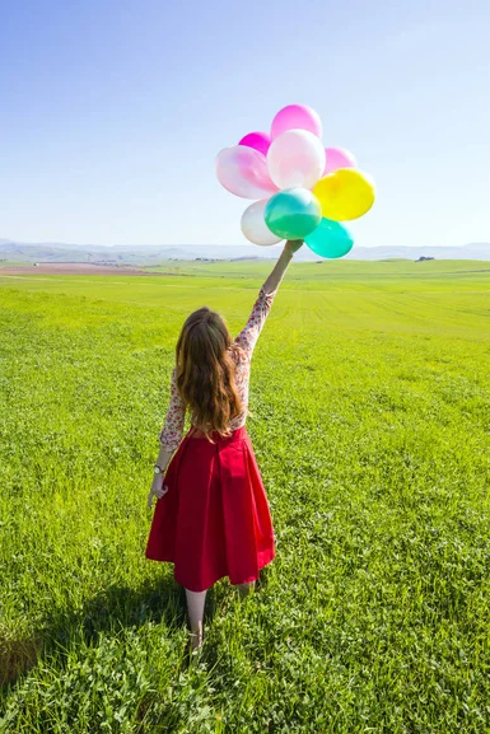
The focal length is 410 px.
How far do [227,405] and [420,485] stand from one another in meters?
3.95

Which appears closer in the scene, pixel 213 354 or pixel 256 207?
pixel 213 354

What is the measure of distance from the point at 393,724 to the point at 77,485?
4.10 m

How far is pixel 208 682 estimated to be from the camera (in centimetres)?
267

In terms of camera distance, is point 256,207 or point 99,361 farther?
point 99,361

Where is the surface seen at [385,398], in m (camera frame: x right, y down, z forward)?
(3.37, 0.77, 9.96)

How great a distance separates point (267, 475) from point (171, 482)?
2766mm

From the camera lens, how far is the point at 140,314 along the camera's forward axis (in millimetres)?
25147

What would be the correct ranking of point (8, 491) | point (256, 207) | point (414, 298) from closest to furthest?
point (256, 207), point (8, 491), point (414, 298)

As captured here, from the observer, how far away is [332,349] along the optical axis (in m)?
17.2

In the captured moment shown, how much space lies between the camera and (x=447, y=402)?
994cm

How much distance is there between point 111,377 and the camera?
35.2ft

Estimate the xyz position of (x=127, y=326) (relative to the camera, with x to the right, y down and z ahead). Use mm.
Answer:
(-5641, -1956, 19871)

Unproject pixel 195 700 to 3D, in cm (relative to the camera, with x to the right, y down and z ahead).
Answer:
(-29, 194, 238)

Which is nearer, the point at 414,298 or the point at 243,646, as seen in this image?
the point at 243,646

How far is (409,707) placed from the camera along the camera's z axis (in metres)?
2.66

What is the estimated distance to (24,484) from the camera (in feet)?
16.7

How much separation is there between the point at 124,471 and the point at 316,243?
3920 mm

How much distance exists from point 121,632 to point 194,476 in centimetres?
120

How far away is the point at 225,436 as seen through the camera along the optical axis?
9.83 feet

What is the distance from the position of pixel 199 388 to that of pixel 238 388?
14.4 inches

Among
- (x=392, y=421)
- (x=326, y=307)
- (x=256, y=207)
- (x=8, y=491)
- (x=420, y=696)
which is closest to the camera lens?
(x=420, y=696)

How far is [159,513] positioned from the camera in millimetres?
3147
